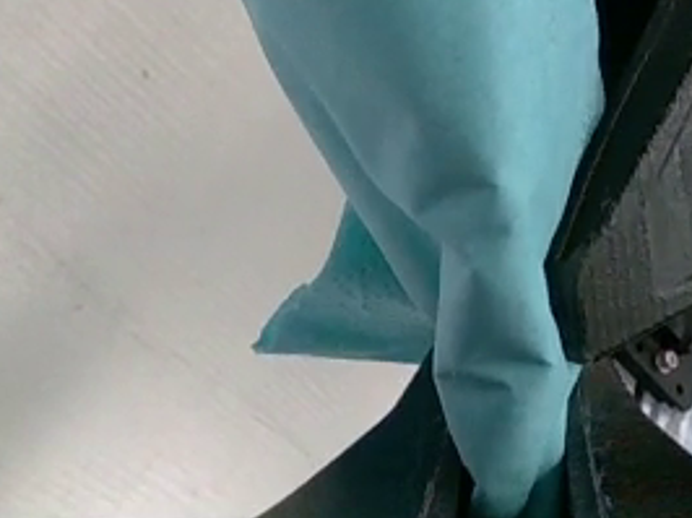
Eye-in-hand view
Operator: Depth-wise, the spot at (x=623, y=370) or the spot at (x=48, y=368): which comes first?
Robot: the spot at (x=48, y=368)
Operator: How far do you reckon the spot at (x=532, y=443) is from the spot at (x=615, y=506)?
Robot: ~1.1 cm
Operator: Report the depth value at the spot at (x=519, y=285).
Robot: ~8.5 cm
